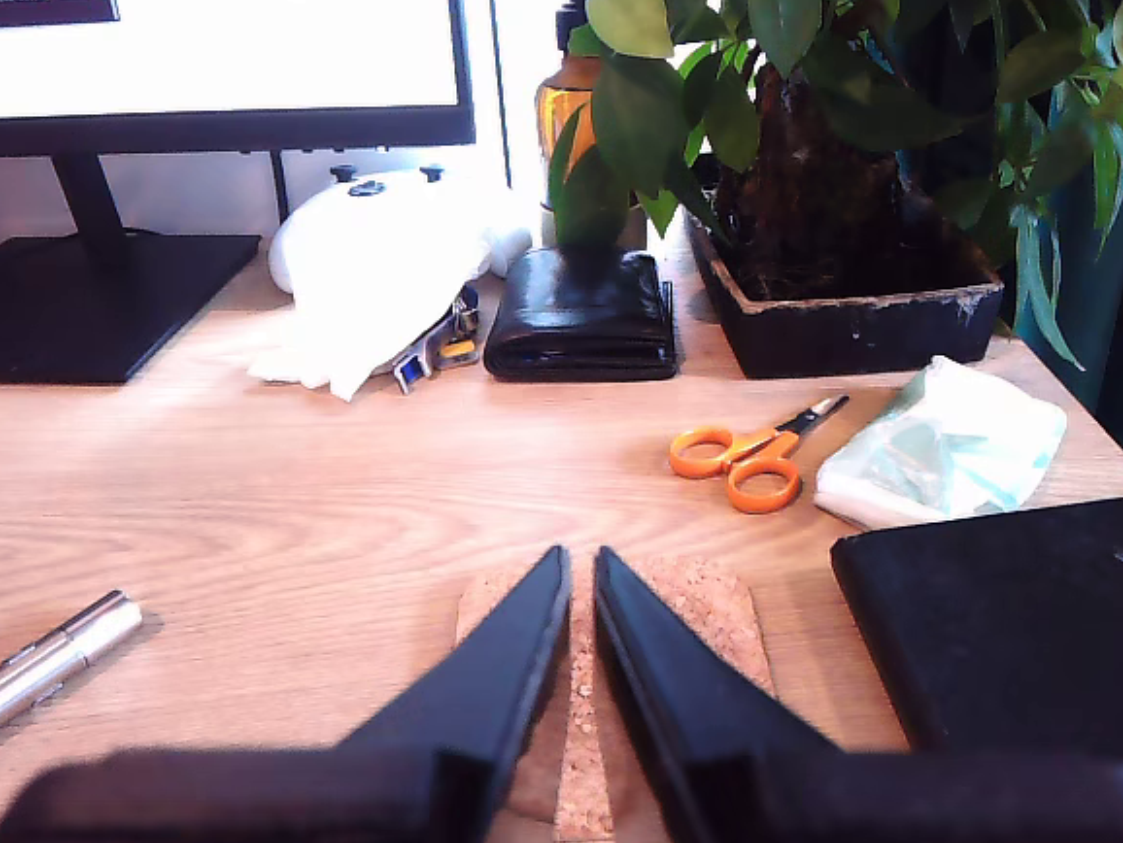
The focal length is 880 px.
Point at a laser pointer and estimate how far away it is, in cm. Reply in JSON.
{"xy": [30, 676], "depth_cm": 27.5}
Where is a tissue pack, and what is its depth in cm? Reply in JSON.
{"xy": [943, 447], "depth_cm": 32.7}
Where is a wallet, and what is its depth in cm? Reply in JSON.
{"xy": [583, 315], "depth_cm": 43.3}
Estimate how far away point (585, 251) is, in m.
0.496
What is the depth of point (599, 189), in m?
0.476
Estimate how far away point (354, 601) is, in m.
0.311
